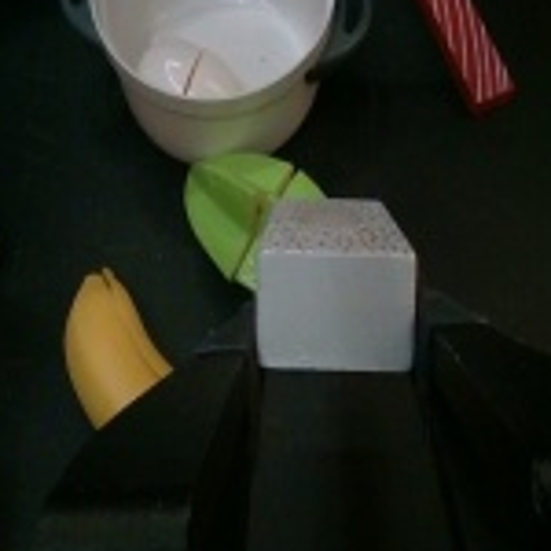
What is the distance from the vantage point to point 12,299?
28.3cm

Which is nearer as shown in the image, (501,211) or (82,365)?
(82,365)

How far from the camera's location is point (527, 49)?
1.090ft

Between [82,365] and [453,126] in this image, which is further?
[453,126]

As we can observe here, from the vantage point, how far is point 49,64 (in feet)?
1.07

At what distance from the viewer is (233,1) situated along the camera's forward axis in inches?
13.26

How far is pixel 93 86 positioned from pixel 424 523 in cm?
24.0

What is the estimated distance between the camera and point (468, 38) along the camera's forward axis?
32.0 centimetres

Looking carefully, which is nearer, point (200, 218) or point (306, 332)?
point (306, 332)

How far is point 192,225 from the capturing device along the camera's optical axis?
26.7 centimetres

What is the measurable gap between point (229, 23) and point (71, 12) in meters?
0.09

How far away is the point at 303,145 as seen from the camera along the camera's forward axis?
0.31 meters

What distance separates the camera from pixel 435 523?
0.25m

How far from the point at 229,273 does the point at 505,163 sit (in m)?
0.16

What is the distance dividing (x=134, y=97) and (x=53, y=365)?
0.10 m

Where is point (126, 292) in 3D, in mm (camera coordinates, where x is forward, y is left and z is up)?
(284, 71, -6)

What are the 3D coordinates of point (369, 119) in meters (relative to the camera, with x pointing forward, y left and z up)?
(0.317, -0.053, 0.066)
